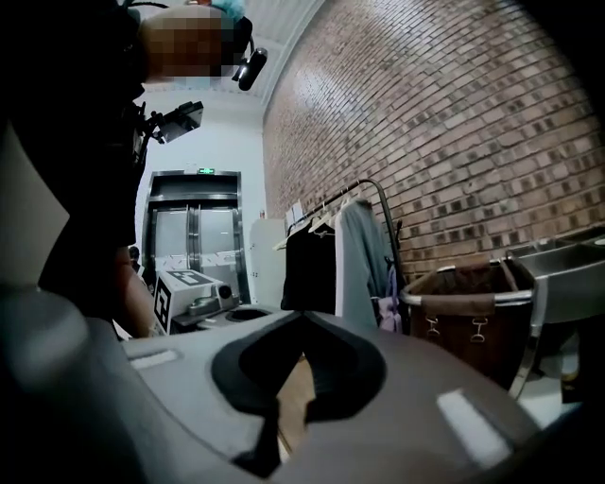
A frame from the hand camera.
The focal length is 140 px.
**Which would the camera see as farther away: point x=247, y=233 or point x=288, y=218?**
point x=247, y=233

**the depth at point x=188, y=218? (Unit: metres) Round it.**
2.4 m

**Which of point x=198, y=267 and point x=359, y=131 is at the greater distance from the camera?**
point x=198, y=267

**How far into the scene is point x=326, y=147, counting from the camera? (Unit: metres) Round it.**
1.2 m

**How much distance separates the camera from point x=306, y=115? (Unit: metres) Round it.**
1.4 m

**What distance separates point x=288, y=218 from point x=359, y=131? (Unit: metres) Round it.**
1.3 m

